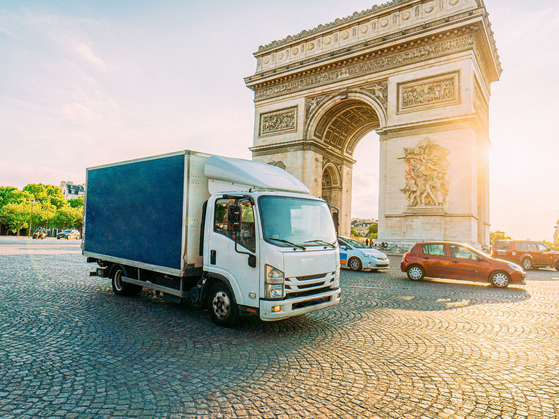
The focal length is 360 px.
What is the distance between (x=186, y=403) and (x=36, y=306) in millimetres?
4940

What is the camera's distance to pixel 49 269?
11826 millimetres

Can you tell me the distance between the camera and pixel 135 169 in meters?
7.08

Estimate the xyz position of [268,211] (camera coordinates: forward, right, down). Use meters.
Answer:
(5.43, -0.17, 0.03)

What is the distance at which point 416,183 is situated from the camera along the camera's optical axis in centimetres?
2155

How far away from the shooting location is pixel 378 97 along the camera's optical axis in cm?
2394

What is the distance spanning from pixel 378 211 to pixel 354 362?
792 inches

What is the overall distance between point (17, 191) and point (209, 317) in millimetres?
70360

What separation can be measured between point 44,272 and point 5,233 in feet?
217

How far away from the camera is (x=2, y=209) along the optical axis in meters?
57.2

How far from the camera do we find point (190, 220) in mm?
6020

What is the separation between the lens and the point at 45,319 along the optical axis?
5681 mm

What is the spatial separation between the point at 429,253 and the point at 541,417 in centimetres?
939

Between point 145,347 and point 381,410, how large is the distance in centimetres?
295

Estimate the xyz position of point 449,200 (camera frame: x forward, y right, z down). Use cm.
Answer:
(2076, 956, -53)

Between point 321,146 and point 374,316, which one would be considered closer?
point 374,316

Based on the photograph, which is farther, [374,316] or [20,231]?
[20,231]

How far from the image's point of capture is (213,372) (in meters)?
3.87

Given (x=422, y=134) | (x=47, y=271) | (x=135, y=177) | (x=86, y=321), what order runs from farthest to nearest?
(x=422, y=134) > (x=47, y=271) > (x=135, y=177) > (x=86, y=321)

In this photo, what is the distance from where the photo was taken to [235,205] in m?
5.19

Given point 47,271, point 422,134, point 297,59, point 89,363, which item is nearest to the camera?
point 89,363

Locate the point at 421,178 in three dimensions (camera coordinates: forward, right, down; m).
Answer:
(21.42, 8.28, -1.79)
